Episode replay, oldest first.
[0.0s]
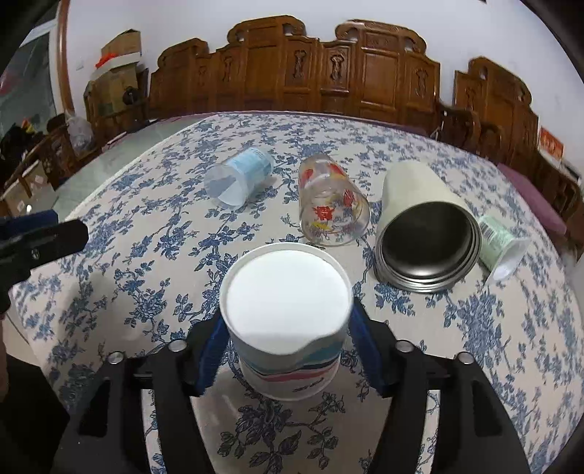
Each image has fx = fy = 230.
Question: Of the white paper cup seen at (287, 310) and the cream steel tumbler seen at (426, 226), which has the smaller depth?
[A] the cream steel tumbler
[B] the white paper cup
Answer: [B]

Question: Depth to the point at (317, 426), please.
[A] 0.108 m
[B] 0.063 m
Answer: [A]

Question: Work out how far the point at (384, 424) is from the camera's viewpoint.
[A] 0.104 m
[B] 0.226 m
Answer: [A]

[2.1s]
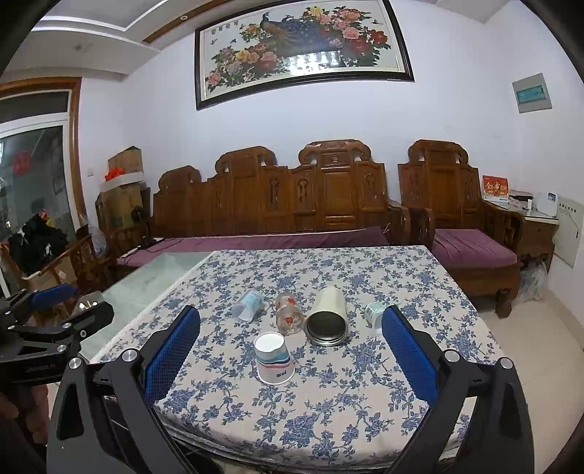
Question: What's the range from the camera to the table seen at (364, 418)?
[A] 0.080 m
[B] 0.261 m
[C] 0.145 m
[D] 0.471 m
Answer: [B]

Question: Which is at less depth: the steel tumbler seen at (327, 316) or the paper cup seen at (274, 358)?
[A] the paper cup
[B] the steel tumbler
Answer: [A]

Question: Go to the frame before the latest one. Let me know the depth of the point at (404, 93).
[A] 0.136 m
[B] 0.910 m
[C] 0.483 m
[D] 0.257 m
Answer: [B]

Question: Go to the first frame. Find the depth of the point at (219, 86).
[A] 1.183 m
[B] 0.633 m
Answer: [A]

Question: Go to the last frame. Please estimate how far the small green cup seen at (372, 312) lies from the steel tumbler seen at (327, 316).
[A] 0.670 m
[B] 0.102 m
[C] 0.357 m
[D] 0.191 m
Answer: [B]

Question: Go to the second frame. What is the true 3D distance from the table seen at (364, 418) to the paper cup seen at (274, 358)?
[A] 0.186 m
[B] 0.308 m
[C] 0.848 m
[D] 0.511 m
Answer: [A]

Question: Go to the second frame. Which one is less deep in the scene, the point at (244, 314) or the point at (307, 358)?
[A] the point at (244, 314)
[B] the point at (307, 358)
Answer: [B]

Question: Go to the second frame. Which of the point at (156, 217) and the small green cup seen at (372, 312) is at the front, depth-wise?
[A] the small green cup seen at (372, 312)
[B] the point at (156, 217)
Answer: [A]

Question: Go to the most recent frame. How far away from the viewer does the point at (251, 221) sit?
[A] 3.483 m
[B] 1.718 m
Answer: [B]

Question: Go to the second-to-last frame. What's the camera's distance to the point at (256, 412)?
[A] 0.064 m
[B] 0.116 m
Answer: [B]

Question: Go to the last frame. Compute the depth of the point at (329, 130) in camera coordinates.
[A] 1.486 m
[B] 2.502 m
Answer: [A]

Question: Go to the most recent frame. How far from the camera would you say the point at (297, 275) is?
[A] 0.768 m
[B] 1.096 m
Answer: [A]

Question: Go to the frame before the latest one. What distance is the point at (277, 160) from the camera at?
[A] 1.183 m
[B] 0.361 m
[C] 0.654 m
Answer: [B]

